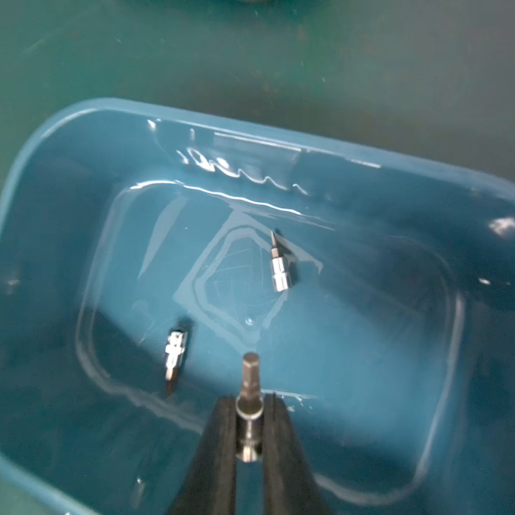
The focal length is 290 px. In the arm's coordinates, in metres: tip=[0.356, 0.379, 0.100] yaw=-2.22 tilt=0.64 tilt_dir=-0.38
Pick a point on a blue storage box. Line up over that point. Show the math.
Blue storage box: pixel (433, 344)
Going straight down, the gripper lands at: (254, 420)
Gap right in the picture ~ 0.089 m
Gap up in the picture ~ 0.016 m
Picture right, in the arm's axes = (cos(yaw), sin(yaw)) = (cos(-2.22), sin(-2.22)) = (-0.605, -0.797)
Picture up, in the arm's axes = (-sin(yaw), cos(yaw)) = (0.797, -0.605)
Move = gap right * picture right + gap up * picture up = 0.089 * (-0.605, -0.797) + 0.016 * (0.797, -0.605) = (-0.041, -0.081) m
New position = tip + move = (0.356, 0.379) + (-0.041, -0.081) = (0.315, 0.298) m
Length of the move = sqrt((-0.041)**2 + (-0.081)**2) = 0.091 m
Lined up to begin with (within 0.02 m)? 0.091 >= 0.02, so no
